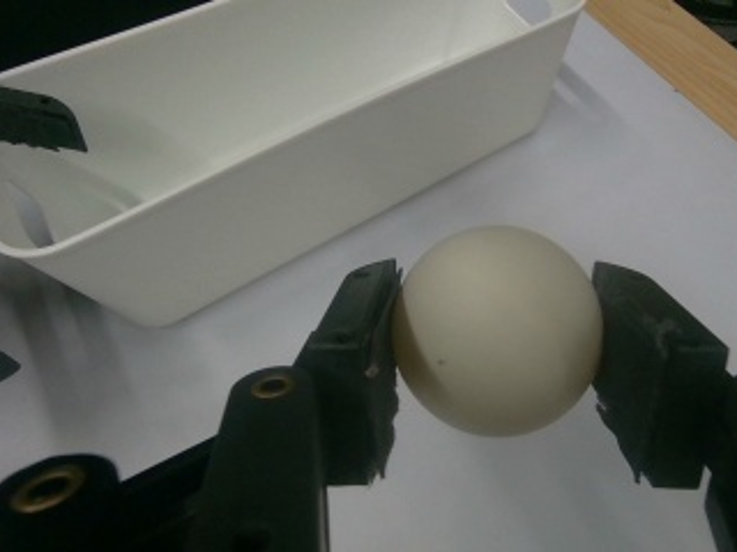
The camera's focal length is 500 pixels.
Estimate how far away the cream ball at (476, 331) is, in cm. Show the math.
Real span ≈ 3.7 cm
Opposite edges: (394, 331), (602, 331)
Apparent span = 602 - 394 = 208 px
Distance from the camera = focal length × real span / apparent span = 500 × 3.7 / 208 = 8.9 cm
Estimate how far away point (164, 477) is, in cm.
6.4
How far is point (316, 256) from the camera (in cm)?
28.1
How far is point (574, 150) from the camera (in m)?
0.32
